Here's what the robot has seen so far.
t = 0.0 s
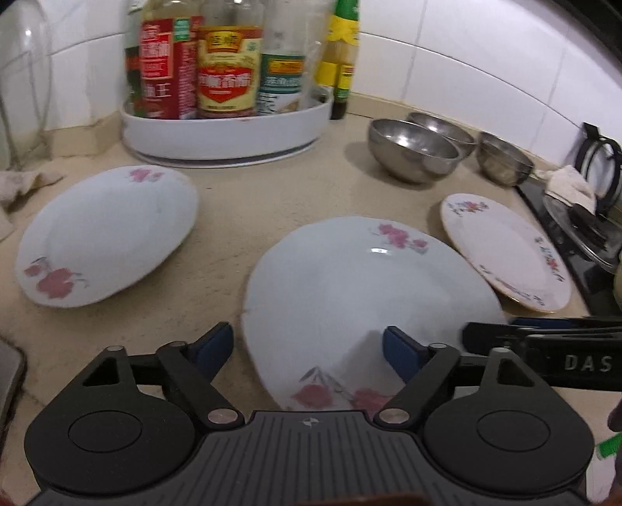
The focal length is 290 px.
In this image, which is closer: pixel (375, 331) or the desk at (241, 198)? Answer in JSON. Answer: {"result": "pixel (375, 331)"}
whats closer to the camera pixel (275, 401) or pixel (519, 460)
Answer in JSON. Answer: {"result": "pixel (519, 460)"}
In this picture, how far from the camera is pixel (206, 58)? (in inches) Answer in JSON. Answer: {"result_in": 8.3}
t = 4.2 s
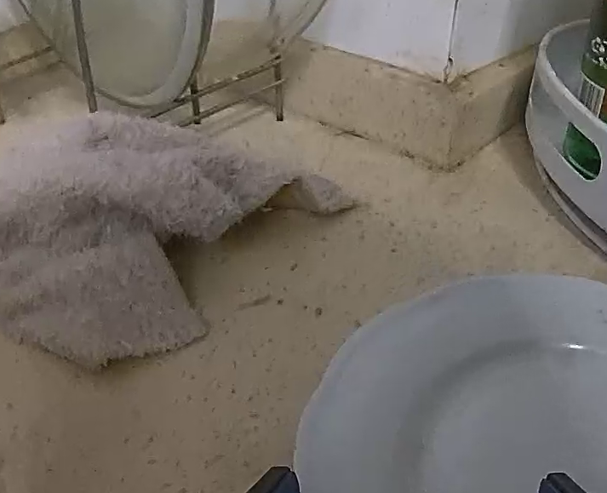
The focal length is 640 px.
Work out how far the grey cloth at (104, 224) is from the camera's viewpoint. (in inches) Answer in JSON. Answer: {"result_in": 9.5}
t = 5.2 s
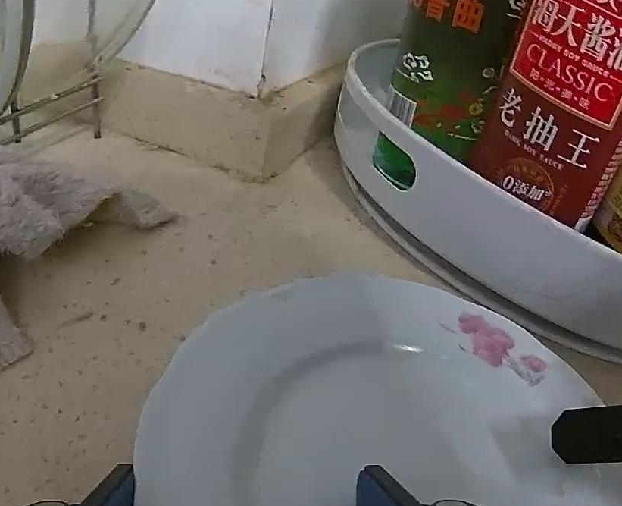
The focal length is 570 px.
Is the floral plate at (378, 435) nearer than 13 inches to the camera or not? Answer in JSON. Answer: {"result": true}
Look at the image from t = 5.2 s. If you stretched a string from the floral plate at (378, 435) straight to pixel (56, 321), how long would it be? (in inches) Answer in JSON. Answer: {"result_in": 5.1}
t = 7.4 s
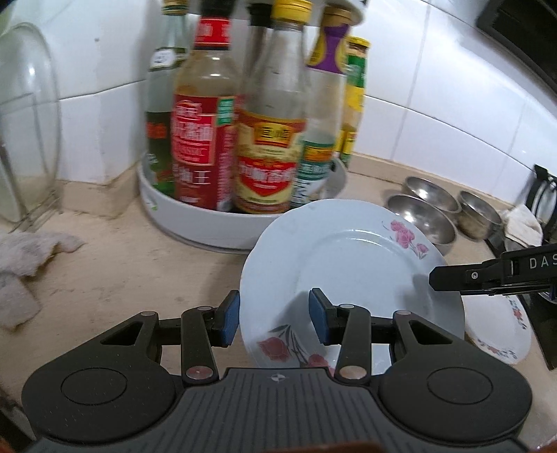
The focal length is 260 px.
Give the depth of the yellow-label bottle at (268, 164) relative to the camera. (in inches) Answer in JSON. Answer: {"result_in": 9.0}
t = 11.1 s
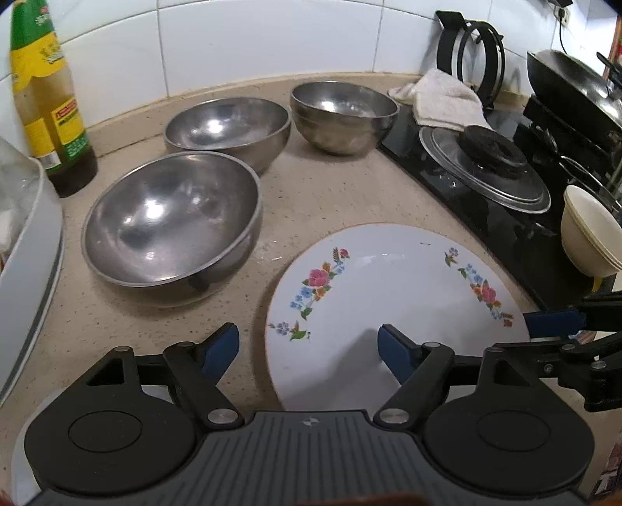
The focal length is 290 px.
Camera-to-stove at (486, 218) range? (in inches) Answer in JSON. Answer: {"result_in": 9.6}
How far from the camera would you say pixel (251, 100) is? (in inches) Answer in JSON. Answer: {"result_in": 10.3}
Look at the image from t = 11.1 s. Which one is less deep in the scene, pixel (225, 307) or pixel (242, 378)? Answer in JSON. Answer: {"result": "pixel (242, 378)"}
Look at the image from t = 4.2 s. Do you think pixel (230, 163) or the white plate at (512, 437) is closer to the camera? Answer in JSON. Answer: {"result": "white plate at (512, 437)"}
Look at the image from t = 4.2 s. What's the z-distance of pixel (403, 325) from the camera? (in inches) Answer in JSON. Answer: {"result_in": 8.5}
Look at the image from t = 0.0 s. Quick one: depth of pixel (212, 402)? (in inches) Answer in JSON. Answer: {"result_in": 2.5}
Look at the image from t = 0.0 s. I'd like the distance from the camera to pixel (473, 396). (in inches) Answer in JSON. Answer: {"result_in": 2.4}
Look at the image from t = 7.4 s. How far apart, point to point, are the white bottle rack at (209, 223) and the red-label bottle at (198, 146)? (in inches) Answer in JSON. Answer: {"result_in": 3.1}
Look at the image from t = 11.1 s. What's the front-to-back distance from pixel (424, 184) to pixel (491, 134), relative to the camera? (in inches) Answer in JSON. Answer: {"result_in": 1.7}
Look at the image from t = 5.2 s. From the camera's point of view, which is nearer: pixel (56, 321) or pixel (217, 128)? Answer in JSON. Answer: {"result": "pixel (56, 321)"}
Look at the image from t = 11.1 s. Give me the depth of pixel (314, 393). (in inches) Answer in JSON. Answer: {"result_in": 5.3}
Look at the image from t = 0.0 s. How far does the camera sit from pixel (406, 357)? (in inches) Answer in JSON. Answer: {"result_in": 4.6}
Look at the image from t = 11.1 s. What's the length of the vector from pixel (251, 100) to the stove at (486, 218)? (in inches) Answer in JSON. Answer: {"result_in": 10.4}
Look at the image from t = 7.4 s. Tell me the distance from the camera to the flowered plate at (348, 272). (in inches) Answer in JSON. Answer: {"result_in": 7.0}
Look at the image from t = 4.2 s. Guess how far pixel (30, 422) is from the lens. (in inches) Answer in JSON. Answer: {"result_in": 8.2}
